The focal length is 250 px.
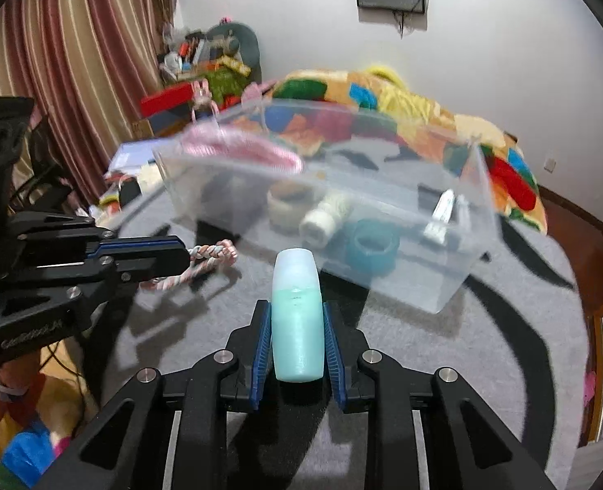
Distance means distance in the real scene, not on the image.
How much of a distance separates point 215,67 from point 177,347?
1797mm

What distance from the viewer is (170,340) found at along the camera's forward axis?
0.458ft

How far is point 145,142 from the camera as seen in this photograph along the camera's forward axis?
0.786 m

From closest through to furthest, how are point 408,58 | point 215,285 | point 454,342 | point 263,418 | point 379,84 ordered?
point 263,418
point 454,342
point 215,285
point 379,84
point 408,58

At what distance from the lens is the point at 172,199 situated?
0.217m

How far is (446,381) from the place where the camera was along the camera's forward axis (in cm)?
6.0

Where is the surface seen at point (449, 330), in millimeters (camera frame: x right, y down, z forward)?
(96, 55, 136)

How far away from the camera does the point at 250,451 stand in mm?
94

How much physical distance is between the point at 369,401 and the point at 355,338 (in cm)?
2.8

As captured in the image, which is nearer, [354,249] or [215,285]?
[354,249]

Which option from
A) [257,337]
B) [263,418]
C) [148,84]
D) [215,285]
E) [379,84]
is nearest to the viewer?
[257,337]

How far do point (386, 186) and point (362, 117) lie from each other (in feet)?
0.252

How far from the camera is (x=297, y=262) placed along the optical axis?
12.8cm

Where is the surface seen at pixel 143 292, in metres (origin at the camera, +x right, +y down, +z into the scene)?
(-0.124, 0.037, 0.168)

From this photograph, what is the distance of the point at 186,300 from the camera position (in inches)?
6.41

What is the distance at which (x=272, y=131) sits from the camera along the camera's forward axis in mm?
294

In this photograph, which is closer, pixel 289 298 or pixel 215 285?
pixel 289 298

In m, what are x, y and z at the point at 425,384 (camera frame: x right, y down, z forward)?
(0.039, 0.043, 0.064)

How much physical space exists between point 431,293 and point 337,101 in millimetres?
652

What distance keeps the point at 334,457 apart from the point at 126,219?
0.292 meters

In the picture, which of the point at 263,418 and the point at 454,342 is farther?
the point at 454,342

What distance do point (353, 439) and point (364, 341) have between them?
0.206 feet

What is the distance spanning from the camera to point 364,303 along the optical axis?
0.514 ft
